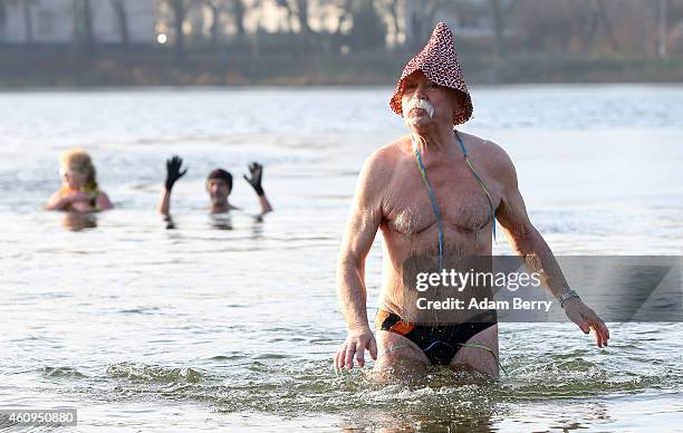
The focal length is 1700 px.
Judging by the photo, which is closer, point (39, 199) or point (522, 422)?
point (522, 422)

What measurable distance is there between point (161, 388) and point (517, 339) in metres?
2.40

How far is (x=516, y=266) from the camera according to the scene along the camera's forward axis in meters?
7.74

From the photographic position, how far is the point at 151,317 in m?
10.6

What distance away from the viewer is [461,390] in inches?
293

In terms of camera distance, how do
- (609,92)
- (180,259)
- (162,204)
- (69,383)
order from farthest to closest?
1. (609,92)
2. (162,204)
3. (180,259)
4. (69,383)

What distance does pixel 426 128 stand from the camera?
22.9 ft

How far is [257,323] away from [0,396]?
2664mm

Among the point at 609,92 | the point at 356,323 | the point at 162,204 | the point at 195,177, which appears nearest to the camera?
the point at 356,323

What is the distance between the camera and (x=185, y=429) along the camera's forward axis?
285 inches

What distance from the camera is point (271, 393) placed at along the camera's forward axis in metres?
8.19

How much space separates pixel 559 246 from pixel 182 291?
3816mm

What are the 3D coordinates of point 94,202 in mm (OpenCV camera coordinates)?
(-2553, -144, 17594)

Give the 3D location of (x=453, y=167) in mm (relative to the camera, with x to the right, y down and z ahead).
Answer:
(470, -203, 7137)

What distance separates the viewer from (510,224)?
7234 millimetres

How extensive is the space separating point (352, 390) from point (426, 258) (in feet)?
3.68

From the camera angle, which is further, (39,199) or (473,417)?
(39,199)

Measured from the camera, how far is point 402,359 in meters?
7.20

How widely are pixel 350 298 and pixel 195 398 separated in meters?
1.49

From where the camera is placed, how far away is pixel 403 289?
7152 millimetres

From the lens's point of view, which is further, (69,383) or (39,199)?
(39,199)

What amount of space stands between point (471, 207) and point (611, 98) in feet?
172

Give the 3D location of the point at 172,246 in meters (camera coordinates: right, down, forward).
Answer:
(-1.47, 0.26, 14.80)
